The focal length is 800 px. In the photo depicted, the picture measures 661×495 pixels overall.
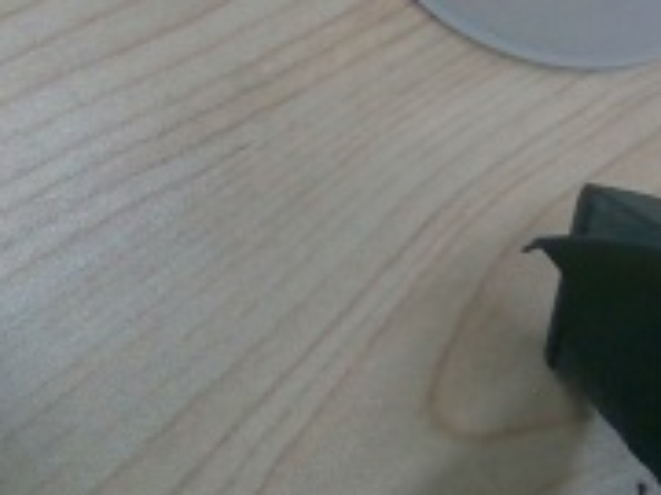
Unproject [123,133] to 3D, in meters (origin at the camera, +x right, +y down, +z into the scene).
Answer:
(-0.030, -0.017, 0.113)

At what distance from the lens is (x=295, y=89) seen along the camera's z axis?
121 millimetres

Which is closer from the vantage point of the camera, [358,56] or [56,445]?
[56,445]

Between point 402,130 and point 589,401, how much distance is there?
4.5 centimetres

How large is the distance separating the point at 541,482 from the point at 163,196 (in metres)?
0.061

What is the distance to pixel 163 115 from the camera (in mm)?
115

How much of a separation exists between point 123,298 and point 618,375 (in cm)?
5.9

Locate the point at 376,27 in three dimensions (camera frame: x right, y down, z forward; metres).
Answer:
(0.006, -0.034, 0.128)

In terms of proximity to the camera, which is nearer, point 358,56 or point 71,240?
point 71,240

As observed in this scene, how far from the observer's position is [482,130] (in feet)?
0.409

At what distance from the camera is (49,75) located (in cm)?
11.4

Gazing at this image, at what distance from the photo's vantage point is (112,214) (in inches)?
4.23

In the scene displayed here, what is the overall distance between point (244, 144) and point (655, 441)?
6.3cm

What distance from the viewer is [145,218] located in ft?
0.356

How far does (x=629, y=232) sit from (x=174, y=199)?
5.6 cm

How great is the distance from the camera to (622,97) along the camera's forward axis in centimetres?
13.2

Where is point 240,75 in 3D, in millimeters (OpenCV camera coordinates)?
(-14, -26, 120)

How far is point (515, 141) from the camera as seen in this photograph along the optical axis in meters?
0.125

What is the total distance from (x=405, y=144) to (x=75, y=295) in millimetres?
53

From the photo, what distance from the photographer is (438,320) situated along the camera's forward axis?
0.112 metres

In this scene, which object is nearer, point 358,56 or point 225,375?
point 225,375
